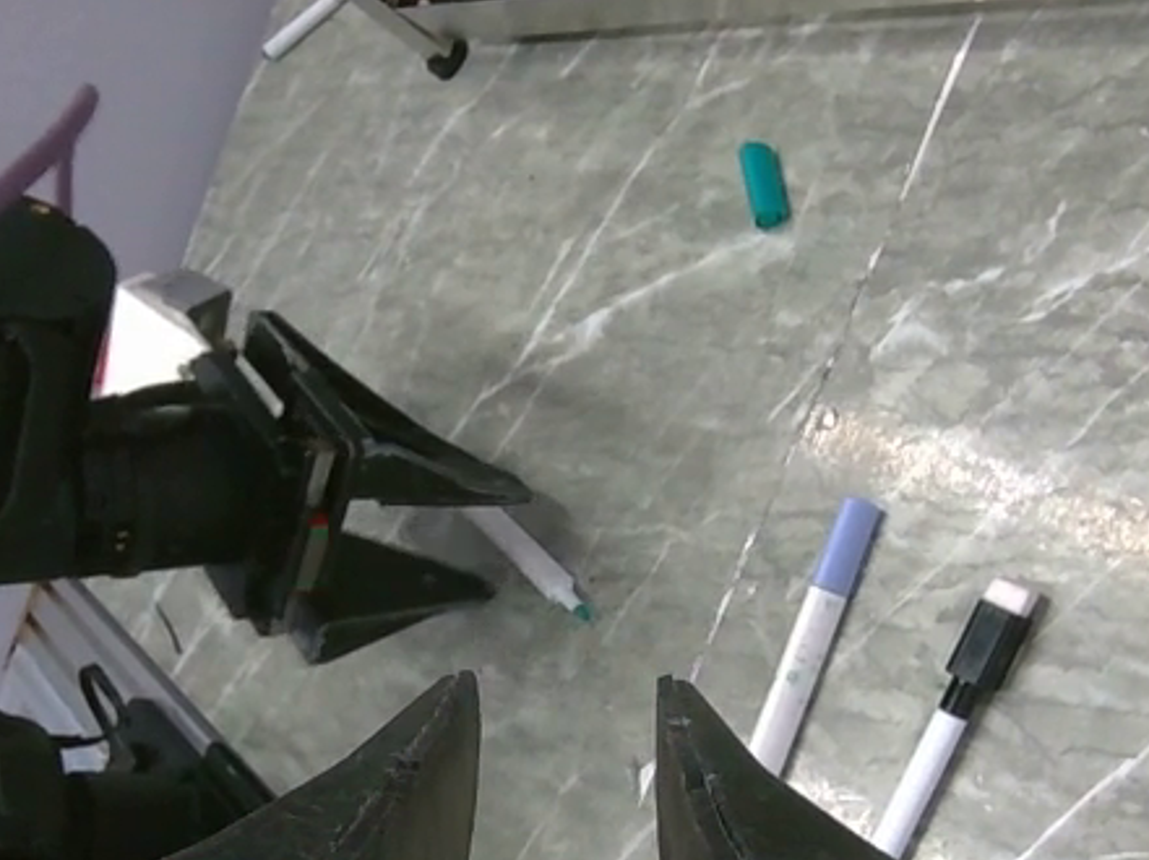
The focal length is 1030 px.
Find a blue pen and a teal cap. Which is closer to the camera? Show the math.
Blue pen: pixel (814, 639), depth ≈ 31.8 cm
Teal cap: pixel (762, 188), depth ≈ 36.2 cm
Compare the depths: 31.8 < 36.2
Closer: blue pen
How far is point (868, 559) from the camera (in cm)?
32.0
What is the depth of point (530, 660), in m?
0.407
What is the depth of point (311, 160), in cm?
58.8
